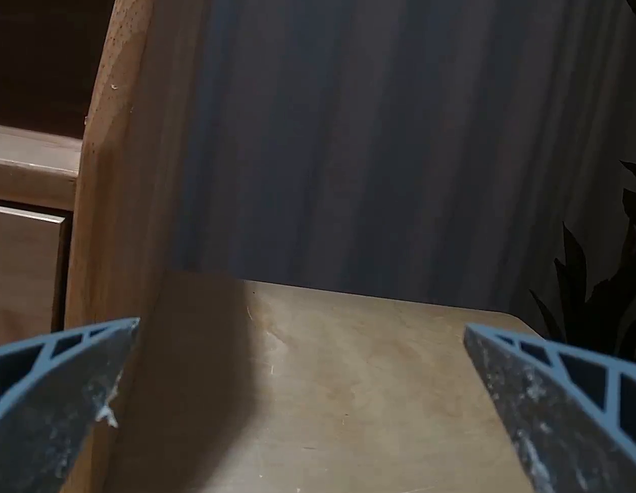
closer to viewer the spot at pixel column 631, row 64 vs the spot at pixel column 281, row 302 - the spot at pixel column 281, row 302
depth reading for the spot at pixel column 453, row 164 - 113.3 centimeters
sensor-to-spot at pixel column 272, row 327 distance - 46.2 centimeters
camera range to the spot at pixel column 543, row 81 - 110.6 centimeters
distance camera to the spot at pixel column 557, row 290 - 128.4 centimeters
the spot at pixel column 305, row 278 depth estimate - 116.5 centimeters
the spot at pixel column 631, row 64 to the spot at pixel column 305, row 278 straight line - 97.3 centimeters
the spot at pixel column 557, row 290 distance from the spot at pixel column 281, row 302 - 101.4 centimeters
